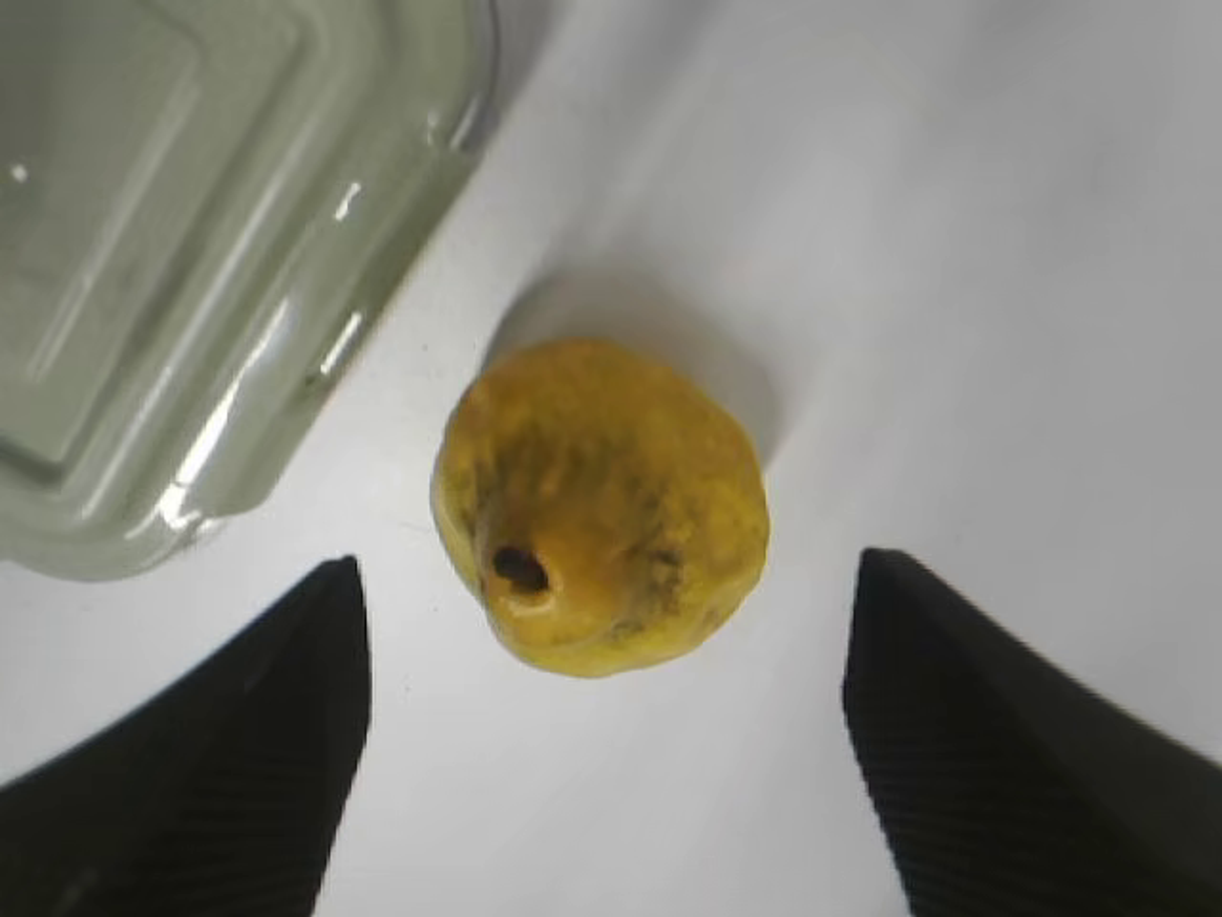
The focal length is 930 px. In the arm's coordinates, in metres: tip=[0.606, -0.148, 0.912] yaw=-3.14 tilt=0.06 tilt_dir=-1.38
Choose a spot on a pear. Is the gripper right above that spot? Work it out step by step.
Pear: pixel (602, 505)
Where the gripper would land: (603, 432)
Offset right in the image: about -0.001 m
Offset up in the image: about -0.010 m
Image right, in the arm's axes = (cos(yaw), sin(yaw)) = (cos(-3.14), sin(-3.14)) = (-1.000, -0.002)
Image up, in the arm's axes = (-sin(yaw), cos(yaw)) = (0.002, -1.000)
Move = offset right * image right + offset up * image up = -0.001 * (-1.000, -0.002) + (-0.010) * (0.002, -1.000) = (0.001, 0.010) m
Target = tip + move = (0.606, -0.148) + (0.001, 0.010) = (0.607, -0.138) m
Distance to move = sqrt(0.001^2 + 0.010^2) = 0.010 m
Lined up (within 0.02 m)? 0.010 < 0.02, so yes
